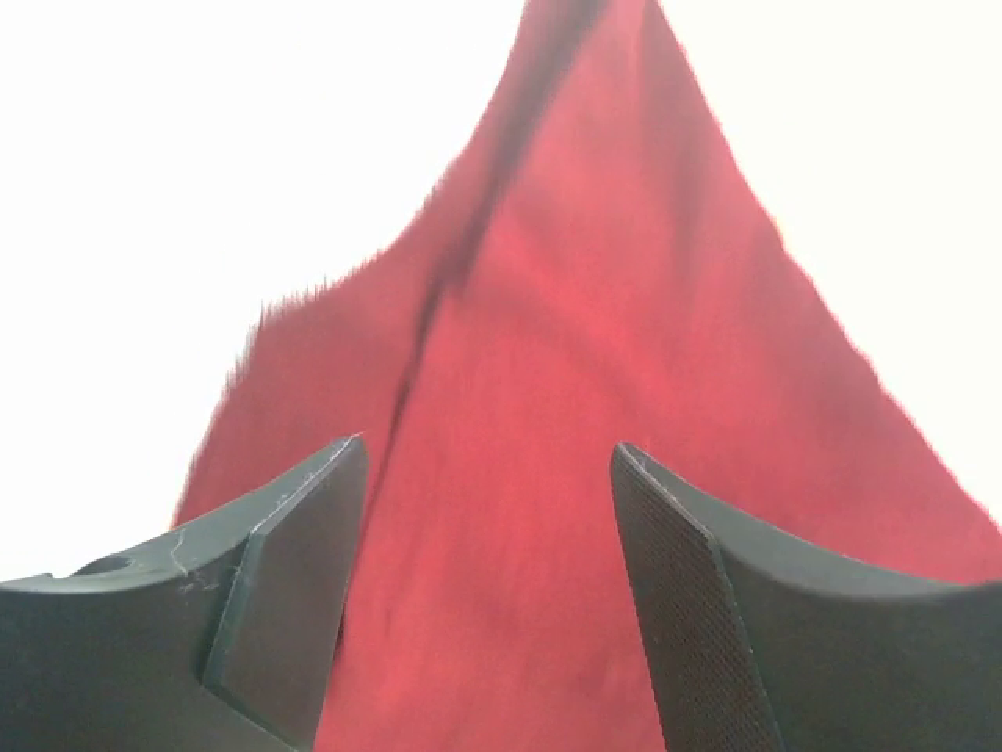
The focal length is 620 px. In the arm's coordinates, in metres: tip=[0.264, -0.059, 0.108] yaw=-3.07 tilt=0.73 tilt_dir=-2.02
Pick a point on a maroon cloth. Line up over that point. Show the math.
Maroon cloth: at (592, 289)
Going straight down, the gripper lands at: (385, 370)
Offset right in the image: about 0.088 m
Offset up in the image: about 0.028 m
Image right, in the arm's axes = (cos(yaw), sin(yaw)) = (cos(-3.07), sin(-3.07)) = (-0.997, -0.072)
Image up, in the arm's axes = (-sin(yaw), cos(yaw)) = (0.072, -0.997)
Move = offset right * image right + offset up * image up = 0.088 * (-0.997, -0.072) + 0.028 * (0.072, -0.997) = (-0.086, -0.034) m
Goal = tip + move = (0.264, -0.059) + (-0.086, -0.034) = (0.178, -0.093) m
Distance to move = sqrt((-0.086)^2 + (-0.034)^2) = 0.092 m
Lined up already (within 0.02 m)? 0.092 >= 0.02, so no
